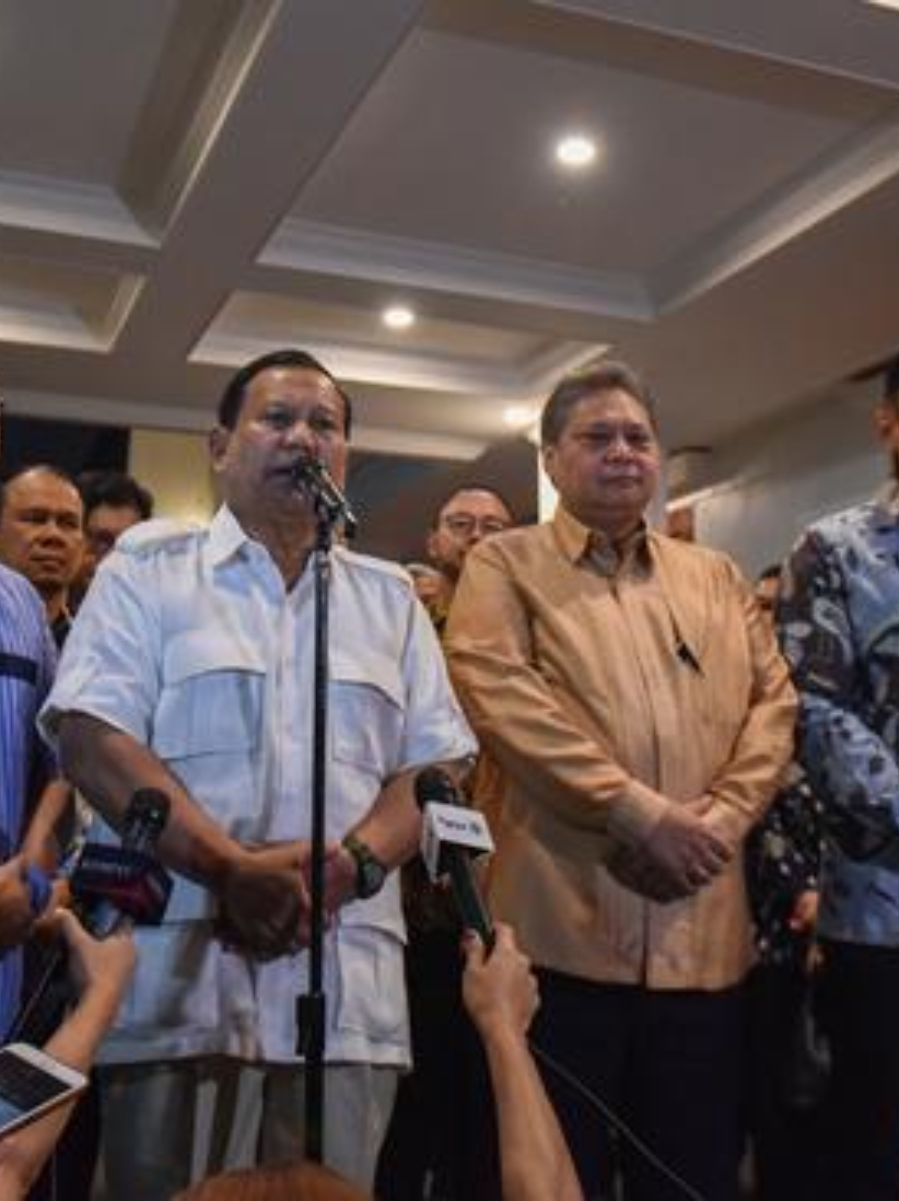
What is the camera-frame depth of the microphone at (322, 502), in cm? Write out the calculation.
Opposite edges: (303, 455), (348, 538)
Physical size across the line of sight ≈ 12.8 cm
Size in the image = √((348 - 303)² + (538 - 455)²) = 94 px
Focal length ≈ 1350 px
Depth = focal length × physical size / size in the image = 1350 × 12.8 / 94 = 183.8 cm
